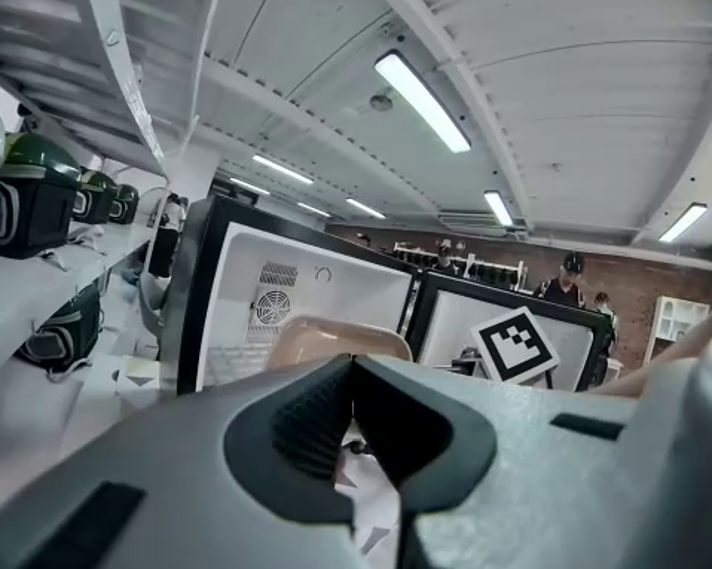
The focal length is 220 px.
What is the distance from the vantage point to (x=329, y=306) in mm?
616

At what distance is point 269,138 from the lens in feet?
10.373

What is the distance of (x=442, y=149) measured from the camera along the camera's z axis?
243.8 cm

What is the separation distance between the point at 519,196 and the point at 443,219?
171.4 cm

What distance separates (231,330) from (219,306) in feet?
0.196

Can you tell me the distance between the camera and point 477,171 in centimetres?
266.4

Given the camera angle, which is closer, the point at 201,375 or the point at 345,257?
the point at 201,375

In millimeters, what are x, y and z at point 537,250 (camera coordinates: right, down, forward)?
(3495, -537, 3646)

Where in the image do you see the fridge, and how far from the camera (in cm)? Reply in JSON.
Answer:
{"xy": [262, 294], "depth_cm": 47.1}

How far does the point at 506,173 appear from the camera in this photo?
2181mm

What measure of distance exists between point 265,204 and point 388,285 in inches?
180.93

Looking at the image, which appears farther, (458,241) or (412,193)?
(458,241)

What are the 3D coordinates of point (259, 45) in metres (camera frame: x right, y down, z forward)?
(-0.890, -2.171, 1.247)

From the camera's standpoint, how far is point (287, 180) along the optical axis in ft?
13.283

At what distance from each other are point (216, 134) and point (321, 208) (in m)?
2.602

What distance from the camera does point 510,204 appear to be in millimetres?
3243

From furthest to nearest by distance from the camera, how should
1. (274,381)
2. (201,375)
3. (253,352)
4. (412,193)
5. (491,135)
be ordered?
(412,193), (491,135), (253,352), (201,375), (274,381)

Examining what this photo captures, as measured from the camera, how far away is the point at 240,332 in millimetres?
452

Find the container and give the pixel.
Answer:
(332, 340)
